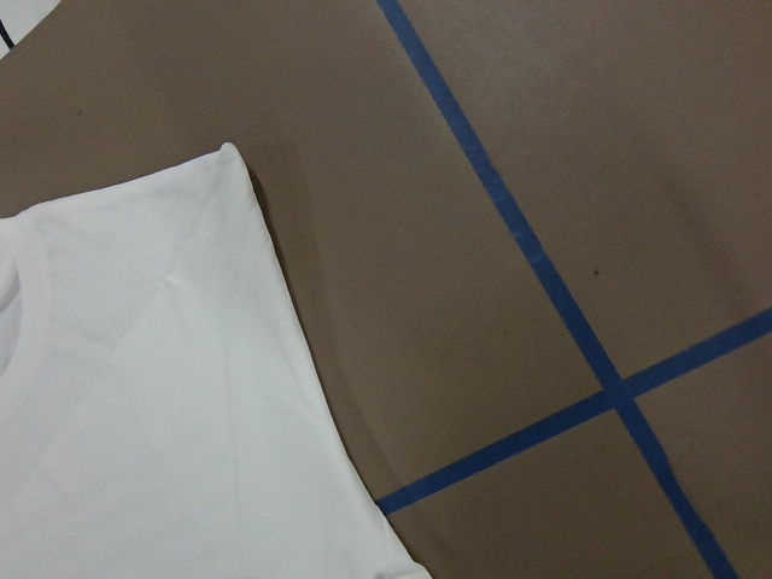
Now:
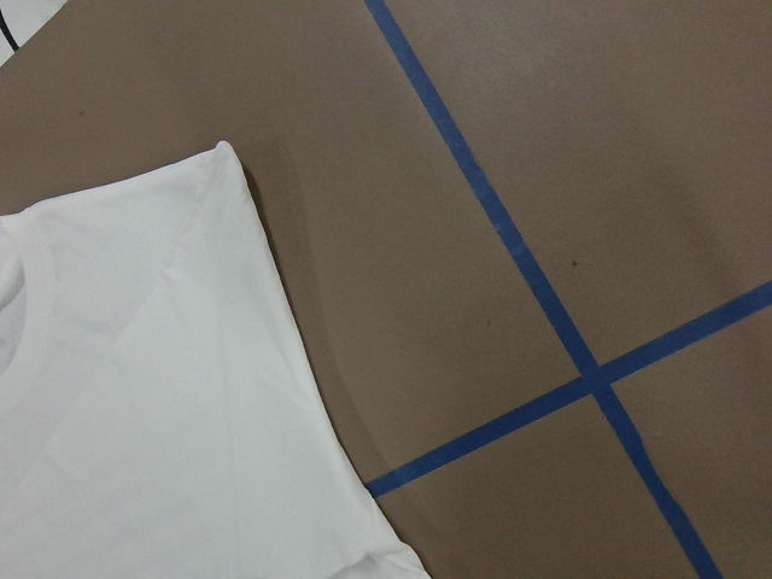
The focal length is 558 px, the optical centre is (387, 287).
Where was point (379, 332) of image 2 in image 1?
[390, 342]
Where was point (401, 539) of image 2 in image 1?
[413, 559]
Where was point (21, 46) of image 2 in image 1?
[16, 44]
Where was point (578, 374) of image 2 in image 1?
[600, 387]
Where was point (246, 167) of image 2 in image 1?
[252, 169]
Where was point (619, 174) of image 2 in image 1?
[643, 179]
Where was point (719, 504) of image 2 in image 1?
[748, 524]
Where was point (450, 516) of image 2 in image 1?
[465, 535]
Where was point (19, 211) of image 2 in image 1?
[15, 215]
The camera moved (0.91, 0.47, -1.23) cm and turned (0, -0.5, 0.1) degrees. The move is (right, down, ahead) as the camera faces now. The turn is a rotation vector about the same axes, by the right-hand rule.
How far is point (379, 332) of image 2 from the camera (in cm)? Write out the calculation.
Same point in image 1: (390, 342)
Lens distortion: small
Without the rotation = (390, 342) rotated by (0, 0.5, -0.1) degrees = (395, 342)
Disparity in x = 395 − 379 = 16 px
Pixels from centre = 395 − 387 = 8 px
Depth = (focal length × move right − pixels from centre × move ahead) / disparity = (558 × 0.91 − 8 × (-1.23)) / 16 = (507.78 − (-9.84)) / 16 = 517.62 / 16 = 32.4 cm
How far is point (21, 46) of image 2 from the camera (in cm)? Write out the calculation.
Same point in image 1: (16, 44)
Lens distortion: small
Without the rotation = (16, 44) rotated by (0, 0.5, -0.1) degrees = (23, 46)
Disparity in x = 23 − 21 = 2 px, too small to triangulate
Estimated depth ≈ 41.6 cm
